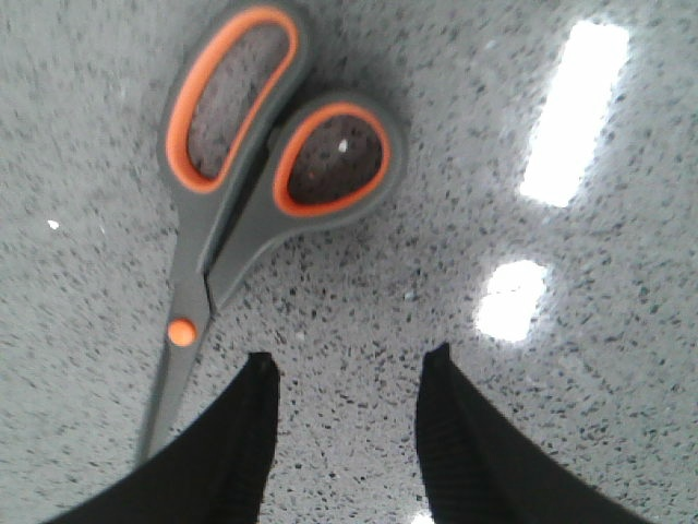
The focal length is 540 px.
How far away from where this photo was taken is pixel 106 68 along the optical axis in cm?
18.7

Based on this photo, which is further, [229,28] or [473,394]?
[229,28]

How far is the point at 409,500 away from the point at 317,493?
1.39 inches

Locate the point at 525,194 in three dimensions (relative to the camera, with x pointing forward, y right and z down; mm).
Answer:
(171, 56, -14)

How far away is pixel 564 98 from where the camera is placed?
6.41 inches

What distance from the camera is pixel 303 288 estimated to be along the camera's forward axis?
0.631 ft

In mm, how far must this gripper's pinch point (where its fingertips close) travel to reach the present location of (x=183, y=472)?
50

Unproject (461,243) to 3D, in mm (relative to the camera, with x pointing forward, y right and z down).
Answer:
(178, 37, 1)

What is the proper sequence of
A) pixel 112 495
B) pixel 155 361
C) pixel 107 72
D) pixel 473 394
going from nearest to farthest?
pixel 112 495
pixel 473 394
pixel 107 72
pixel 155 361

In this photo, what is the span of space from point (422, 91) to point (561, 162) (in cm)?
4.8

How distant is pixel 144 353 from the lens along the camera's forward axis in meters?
0.21

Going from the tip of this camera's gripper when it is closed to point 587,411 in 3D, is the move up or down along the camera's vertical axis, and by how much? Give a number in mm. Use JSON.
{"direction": "down", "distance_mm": 24}

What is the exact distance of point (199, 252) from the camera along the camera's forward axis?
186 millimetres

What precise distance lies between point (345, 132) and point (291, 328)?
2.87 inches

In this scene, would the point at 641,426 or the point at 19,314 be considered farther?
the point at 19,314

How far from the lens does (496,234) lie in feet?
0.57

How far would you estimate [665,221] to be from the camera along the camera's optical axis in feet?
0.54

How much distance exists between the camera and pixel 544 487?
0.07 metres

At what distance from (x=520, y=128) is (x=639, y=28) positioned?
1.62 inches

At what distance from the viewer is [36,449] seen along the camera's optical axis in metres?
0.23

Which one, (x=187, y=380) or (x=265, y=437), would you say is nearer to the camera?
(x=265, y=437)

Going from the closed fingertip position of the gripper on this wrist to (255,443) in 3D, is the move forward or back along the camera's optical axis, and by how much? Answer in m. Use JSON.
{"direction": "back", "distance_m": 0.024}

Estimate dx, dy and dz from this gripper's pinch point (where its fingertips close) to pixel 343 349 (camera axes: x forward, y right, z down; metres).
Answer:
(0.078, -0.002, 0.006)

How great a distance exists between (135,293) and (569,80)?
167 millimetres

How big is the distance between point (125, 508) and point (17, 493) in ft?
0.74

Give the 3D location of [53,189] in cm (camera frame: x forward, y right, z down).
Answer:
(20.1, -10.9, -1.9)

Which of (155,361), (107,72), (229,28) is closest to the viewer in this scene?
(229,28)
